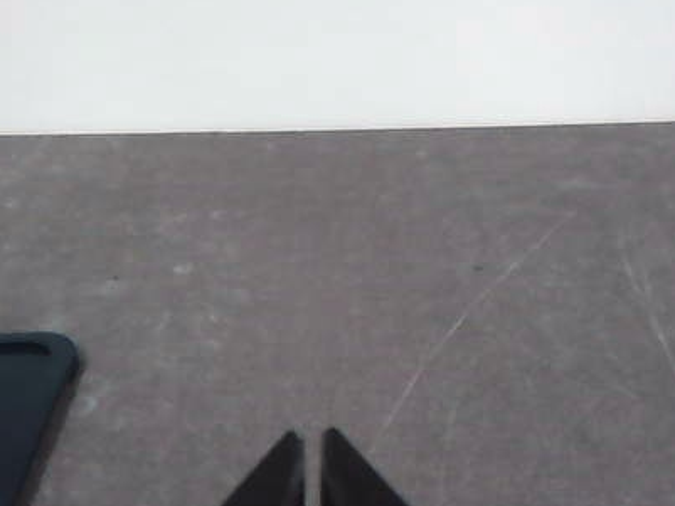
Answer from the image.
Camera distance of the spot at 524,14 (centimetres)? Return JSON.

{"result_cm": 69.2}

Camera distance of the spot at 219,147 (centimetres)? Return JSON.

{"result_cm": 67.8}

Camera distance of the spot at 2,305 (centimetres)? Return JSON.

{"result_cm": 42.7}

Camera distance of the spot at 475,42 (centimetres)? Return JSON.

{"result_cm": 69.9}

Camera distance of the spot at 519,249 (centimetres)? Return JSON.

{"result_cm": 50.6}

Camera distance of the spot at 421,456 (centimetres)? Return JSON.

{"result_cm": 32.3}

